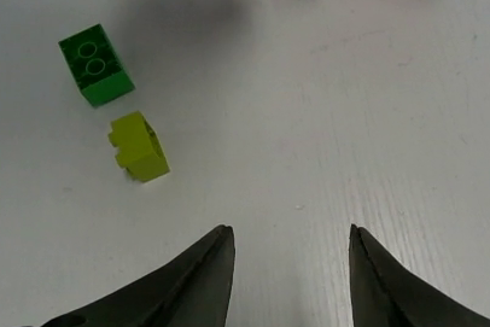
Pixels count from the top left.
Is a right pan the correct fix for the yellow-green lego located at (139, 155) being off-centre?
no

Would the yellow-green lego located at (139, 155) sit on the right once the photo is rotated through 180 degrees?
yes

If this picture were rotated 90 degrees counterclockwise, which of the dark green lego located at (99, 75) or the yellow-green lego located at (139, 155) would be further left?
the dark green lego

